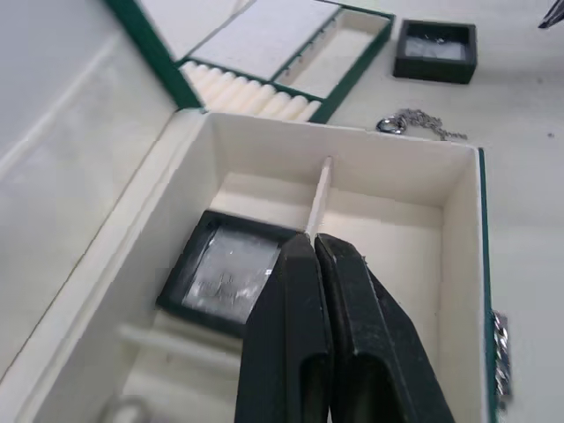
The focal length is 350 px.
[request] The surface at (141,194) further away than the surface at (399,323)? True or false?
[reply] True.
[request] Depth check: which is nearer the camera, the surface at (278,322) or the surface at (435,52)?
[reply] The surface at (278,322).
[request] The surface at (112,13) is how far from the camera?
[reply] 0.178 m.
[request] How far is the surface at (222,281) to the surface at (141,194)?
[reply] 0.069 m.
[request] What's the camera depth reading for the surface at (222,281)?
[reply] 0.209 m.
